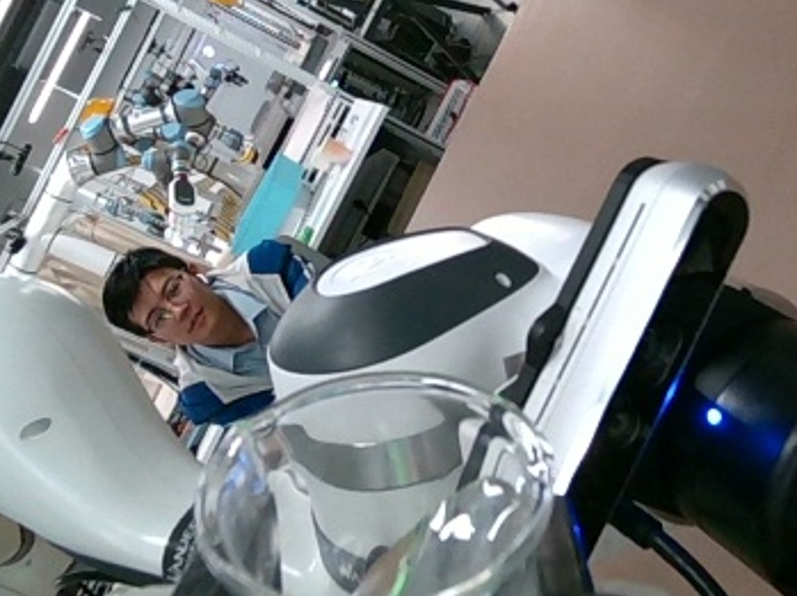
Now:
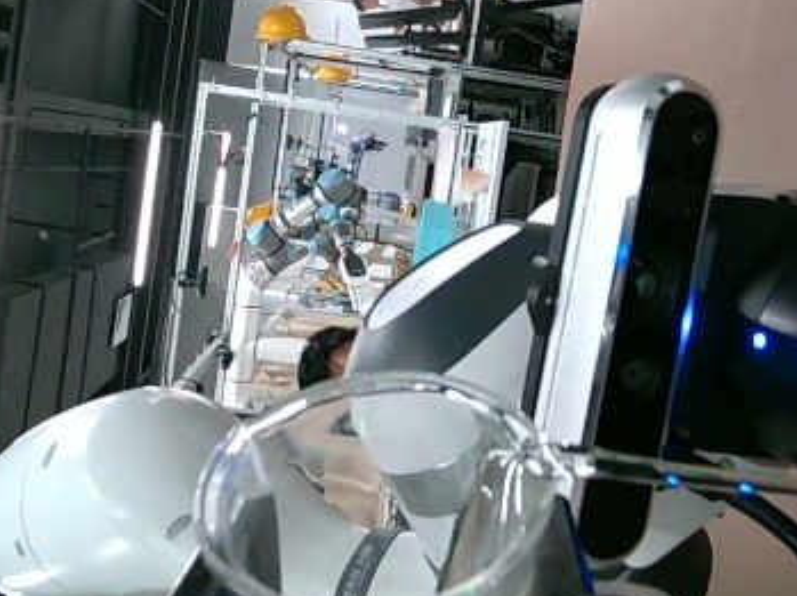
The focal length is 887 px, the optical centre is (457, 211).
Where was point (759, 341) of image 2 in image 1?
[713, 417]
